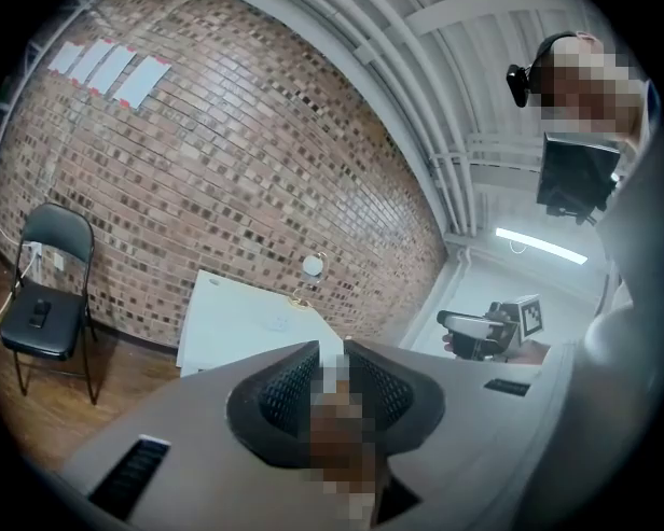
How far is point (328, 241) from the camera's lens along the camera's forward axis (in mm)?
1241

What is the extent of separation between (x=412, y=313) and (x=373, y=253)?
7.041 feet

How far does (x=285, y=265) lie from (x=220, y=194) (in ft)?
1.987

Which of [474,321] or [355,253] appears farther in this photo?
[355,253]

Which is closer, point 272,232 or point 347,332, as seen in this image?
point 272,232

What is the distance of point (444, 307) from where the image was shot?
2797mm

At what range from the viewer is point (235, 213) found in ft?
2.664

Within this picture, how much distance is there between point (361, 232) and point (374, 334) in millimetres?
1679

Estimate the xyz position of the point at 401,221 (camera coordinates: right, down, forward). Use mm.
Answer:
(783, -494, 1698)

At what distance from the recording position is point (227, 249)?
0.856 m

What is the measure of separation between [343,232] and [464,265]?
3.037 metres

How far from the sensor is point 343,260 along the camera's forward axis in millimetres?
1401

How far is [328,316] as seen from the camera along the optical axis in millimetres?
1561

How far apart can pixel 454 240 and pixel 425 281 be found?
36.83 inches

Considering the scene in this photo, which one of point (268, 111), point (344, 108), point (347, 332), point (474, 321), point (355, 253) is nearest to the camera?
point (474, 321)

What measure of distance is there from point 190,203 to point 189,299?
1.909 feet

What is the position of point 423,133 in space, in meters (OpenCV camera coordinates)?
(0.843, -1.211, 1.106)

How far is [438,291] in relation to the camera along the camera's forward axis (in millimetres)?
3162

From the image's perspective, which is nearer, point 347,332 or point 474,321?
point 474,321

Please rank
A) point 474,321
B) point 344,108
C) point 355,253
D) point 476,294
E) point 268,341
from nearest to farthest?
1. point 474,321
2. point 268,341
3. point 344,108
4. point 355,253
5. point 476,294

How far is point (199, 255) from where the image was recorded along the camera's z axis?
774 mm

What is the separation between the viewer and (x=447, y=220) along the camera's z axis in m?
2.595

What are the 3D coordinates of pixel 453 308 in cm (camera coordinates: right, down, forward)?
(235.1, 86.1, 268.7)
